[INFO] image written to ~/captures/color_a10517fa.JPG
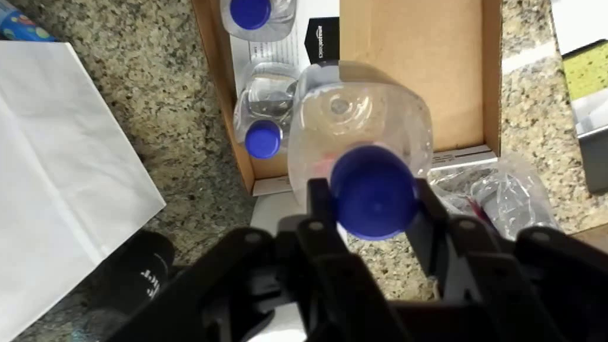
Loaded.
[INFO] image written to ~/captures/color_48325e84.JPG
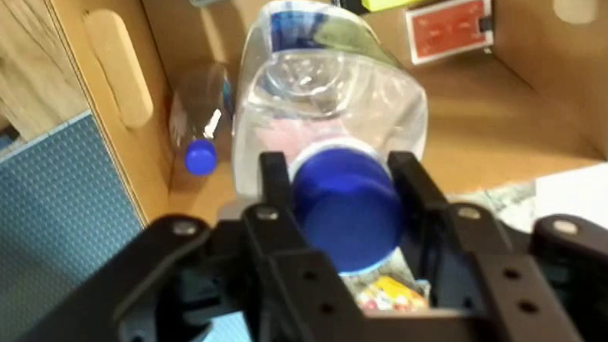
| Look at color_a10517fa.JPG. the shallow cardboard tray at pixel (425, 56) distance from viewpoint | 0.52 m |
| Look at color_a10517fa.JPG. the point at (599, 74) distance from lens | 0.67 m |
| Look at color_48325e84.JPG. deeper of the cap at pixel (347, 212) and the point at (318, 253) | The cap at pixel (347, 212) |
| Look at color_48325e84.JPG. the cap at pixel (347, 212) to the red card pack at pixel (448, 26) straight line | 0.55 m |
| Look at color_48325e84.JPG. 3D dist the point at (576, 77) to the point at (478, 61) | 0.18 m |
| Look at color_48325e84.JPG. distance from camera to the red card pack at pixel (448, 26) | 0.65 m |
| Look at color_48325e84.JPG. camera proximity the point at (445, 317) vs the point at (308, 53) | The point at (445, 317) |
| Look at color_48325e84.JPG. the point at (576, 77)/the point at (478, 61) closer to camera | The point at (576, 77) |
